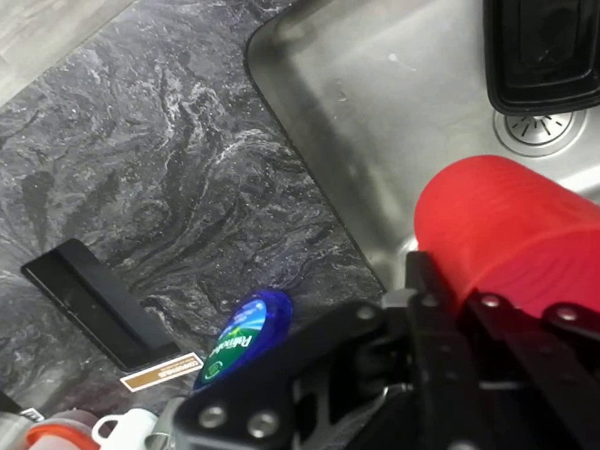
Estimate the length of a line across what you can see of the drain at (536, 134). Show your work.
Actual size ≈ 10.8 cm
Endpoints: (498, 135), (579, 133)
Apparent size = sqrt((579 - 498)^2 + (135 - 133)^2) = 81 px
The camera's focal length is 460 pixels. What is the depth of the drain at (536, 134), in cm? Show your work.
Depth = focal length * actual size / apparent size = 460 * 10.8 / 81 = 61.3 cm
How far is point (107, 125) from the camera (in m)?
0.564
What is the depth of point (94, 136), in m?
0.575
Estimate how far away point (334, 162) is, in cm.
66.4
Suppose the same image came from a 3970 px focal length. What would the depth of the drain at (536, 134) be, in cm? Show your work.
Depth = focal length * actual size / apparent size = 3970 * 10.8 / 81 = 529.3 cm
